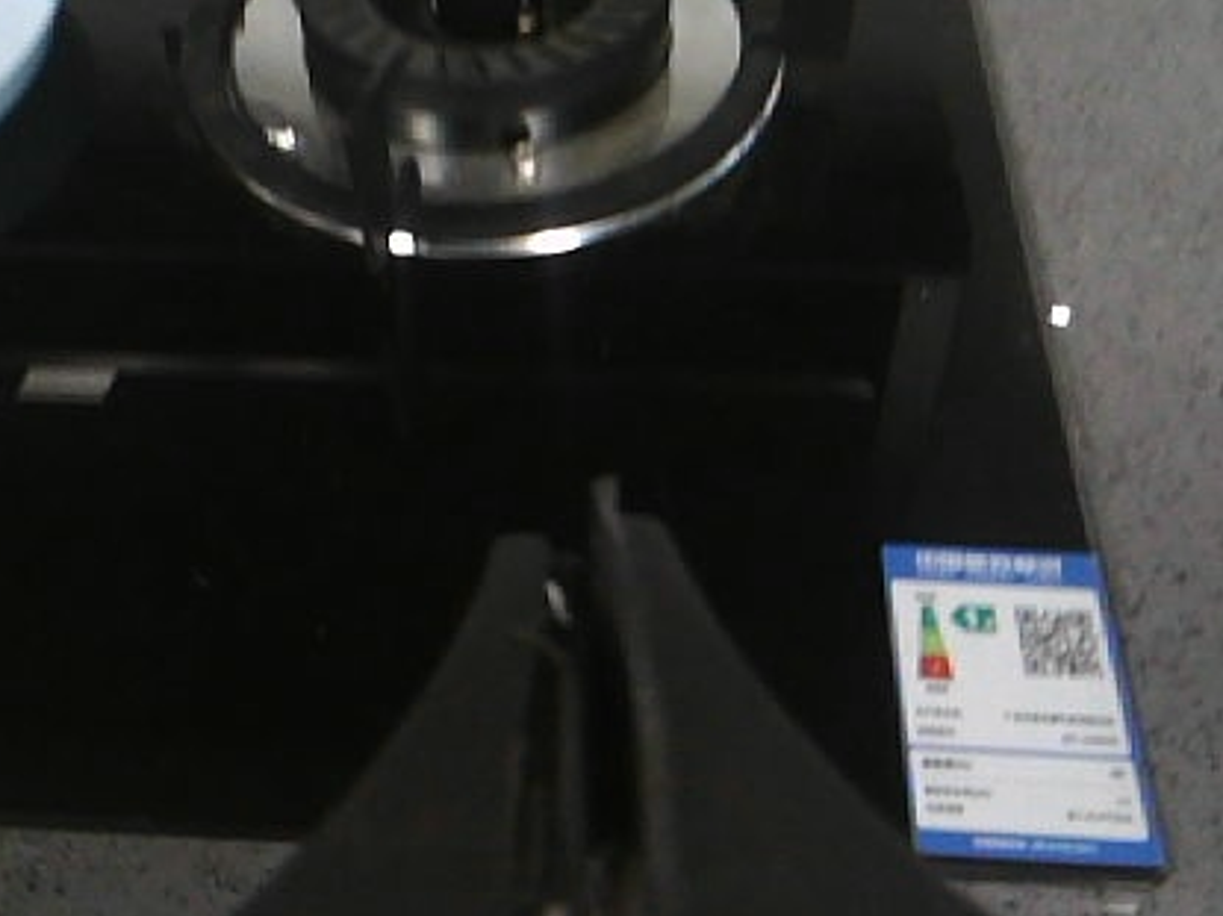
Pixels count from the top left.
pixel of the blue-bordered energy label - [1015, 743]
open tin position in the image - not visible
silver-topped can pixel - no silver-topped can in view
